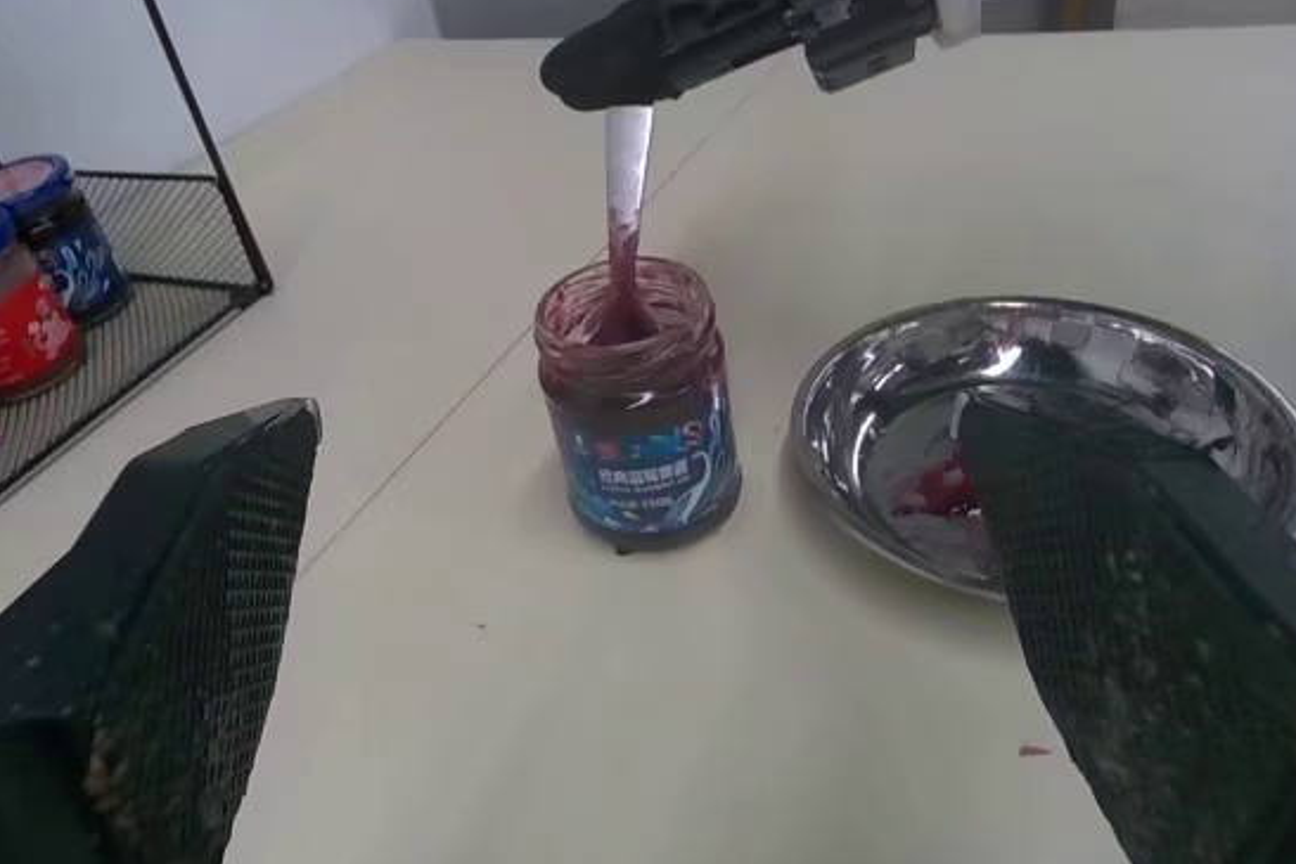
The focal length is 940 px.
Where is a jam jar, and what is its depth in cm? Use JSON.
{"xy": [640, 410], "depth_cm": 26.6}
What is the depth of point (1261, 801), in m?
0.06
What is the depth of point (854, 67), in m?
0.25
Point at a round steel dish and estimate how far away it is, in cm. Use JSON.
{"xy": [873, 417], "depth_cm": 30.6}
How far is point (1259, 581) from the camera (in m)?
0.06
